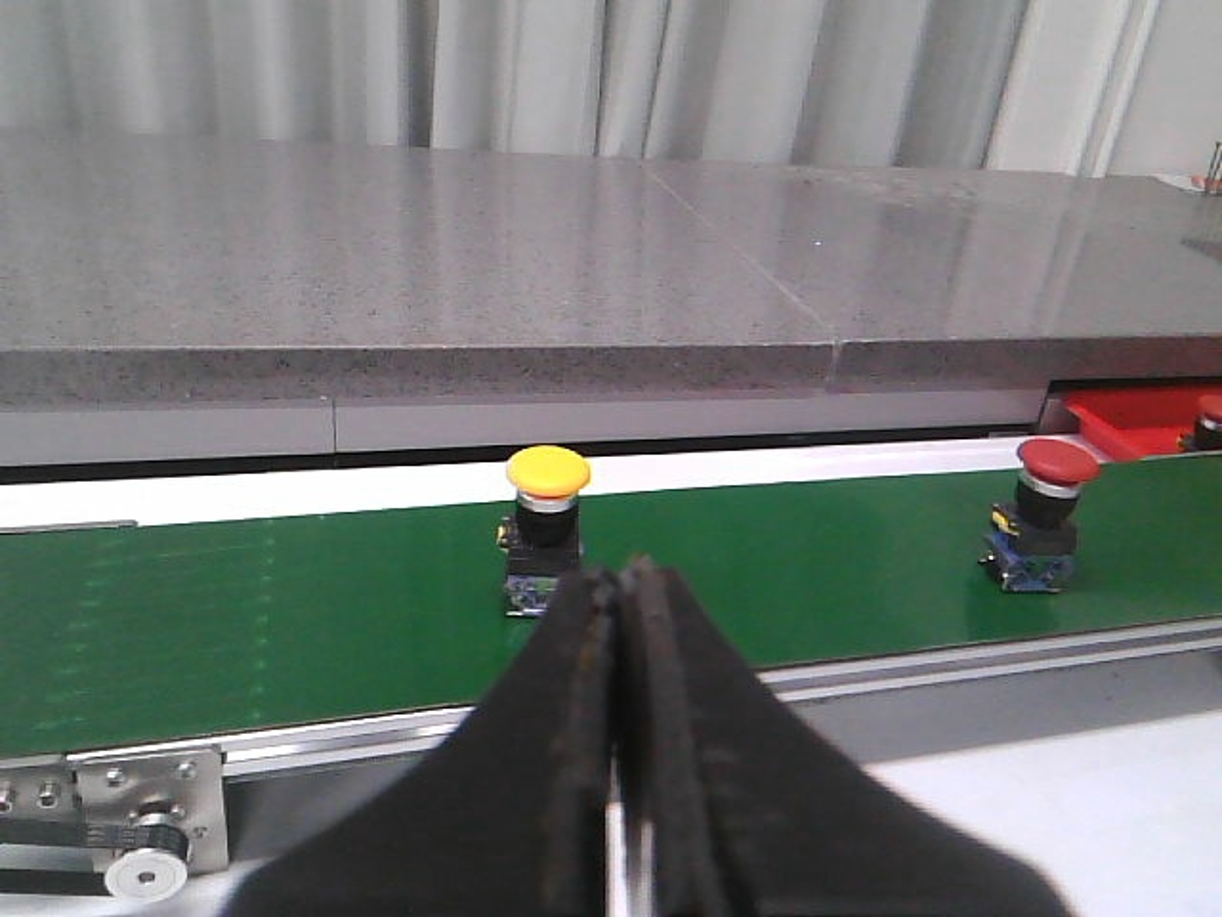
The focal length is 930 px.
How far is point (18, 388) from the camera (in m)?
0.591
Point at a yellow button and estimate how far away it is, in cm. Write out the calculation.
Pixel: (548, 472)
Opposite edges: (508, 471), (589, 471)
Size in pixels = 589 - 508 = 81 px
Real size ≈ 3.6 cm
Depth = focal length × real size / size in pixels = 930 × 3.6 / 81 = 41.3 cm
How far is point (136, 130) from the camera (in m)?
1.146
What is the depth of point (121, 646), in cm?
39.9
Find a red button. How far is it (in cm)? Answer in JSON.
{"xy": [1058, 463], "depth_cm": 46.3}
